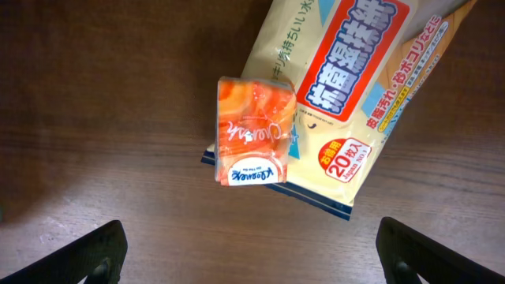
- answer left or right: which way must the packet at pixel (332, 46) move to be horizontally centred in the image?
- Left.
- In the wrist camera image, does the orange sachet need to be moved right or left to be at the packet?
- Right.
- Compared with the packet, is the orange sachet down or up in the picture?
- Down.
